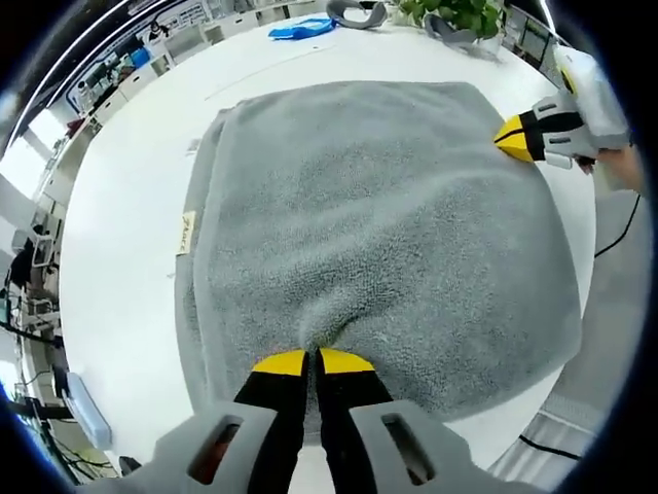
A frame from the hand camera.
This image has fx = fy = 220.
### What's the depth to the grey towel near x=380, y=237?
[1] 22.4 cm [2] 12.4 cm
[2] 12.4 cm

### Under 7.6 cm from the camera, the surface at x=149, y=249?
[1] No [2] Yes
[1] No

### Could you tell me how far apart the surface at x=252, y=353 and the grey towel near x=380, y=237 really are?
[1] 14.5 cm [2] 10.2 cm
[2] 10.2 cm

